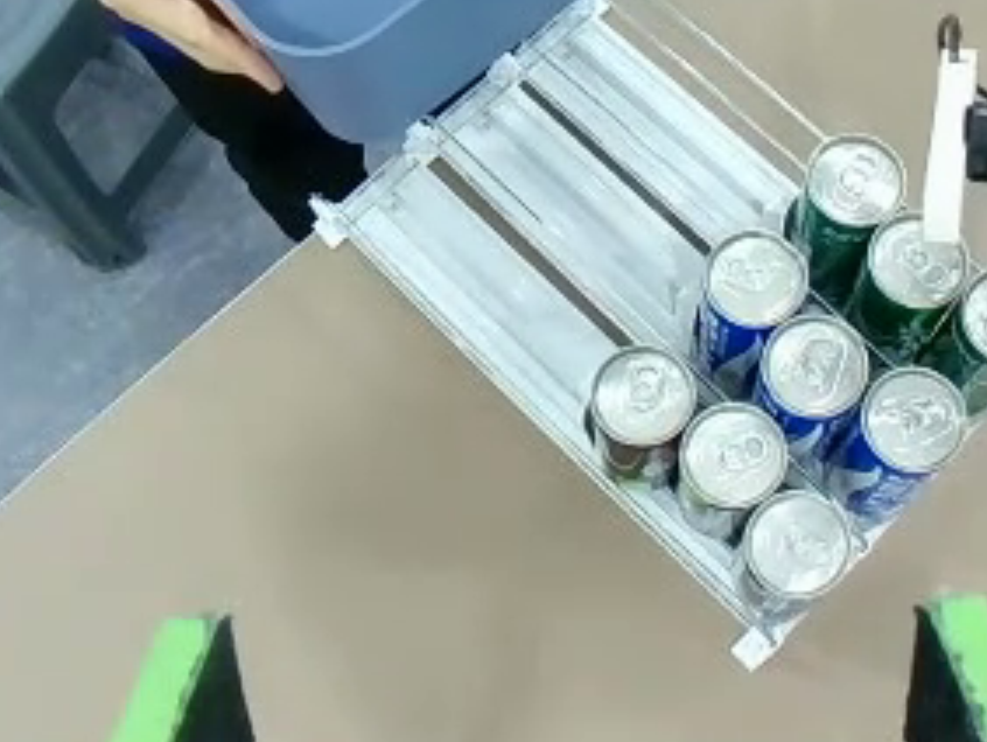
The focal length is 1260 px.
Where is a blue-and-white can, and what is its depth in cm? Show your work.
Pixel: (911, 428)
Edges: (857, 417), (933, 474)
Span in the image = sqrt((933 - 857)^2 + (474 - 417)^2) = 95 px
True span ≈ 4.6 cm
Depth = focal length * true span / span in the image = 1260 * 4.6 / 95 = 61.0 cm
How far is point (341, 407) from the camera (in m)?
0.745
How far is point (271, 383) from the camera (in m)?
0.754
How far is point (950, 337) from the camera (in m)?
0.616
